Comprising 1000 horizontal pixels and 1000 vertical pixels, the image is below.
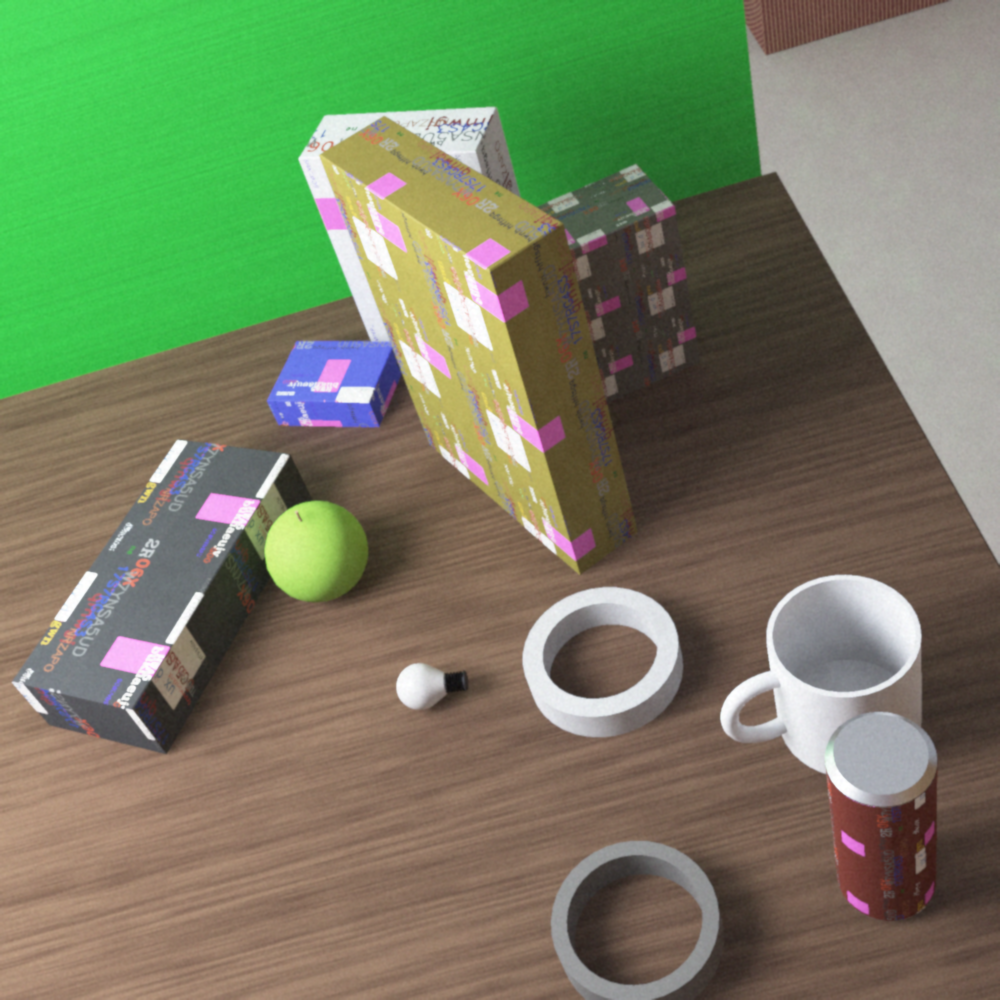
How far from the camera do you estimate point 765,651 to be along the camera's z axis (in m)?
0.87

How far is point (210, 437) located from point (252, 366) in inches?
3.45

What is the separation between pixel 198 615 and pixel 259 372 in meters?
0.31

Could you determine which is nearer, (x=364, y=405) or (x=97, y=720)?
(x=97, y=720)

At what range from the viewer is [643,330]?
1.02 metres

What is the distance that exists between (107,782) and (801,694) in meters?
0.48

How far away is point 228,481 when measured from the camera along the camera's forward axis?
101.6cm

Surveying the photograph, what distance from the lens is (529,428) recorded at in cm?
85.5

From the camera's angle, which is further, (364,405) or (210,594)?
(364,405)

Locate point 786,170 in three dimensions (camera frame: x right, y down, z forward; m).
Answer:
(0.548, -0.630, 2.577)

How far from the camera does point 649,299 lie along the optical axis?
1.01 meters

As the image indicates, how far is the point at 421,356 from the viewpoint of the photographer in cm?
95.4

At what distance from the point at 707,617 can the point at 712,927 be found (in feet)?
0.75

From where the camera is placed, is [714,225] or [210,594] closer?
[210,594]

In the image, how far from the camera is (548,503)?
913 mm

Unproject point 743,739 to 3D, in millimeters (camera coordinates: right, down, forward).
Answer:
(144, 142, 798)

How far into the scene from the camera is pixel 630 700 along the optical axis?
84.3 cm
